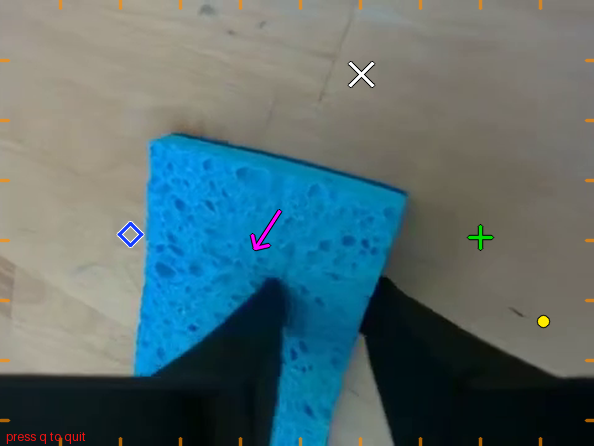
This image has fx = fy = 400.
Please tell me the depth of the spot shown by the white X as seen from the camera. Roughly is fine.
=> ~10 cm
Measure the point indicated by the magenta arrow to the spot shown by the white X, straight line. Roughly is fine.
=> ~5 cm
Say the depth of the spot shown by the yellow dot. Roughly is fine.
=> ~10 cm
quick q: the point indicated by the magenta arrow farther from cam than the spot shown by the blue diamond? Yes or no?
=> No
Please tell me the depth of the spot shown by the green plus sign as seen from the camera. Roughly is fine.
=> ~10 cm
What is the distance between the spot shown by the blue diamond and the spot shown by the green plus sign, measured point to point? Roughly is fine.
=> ~10 cm
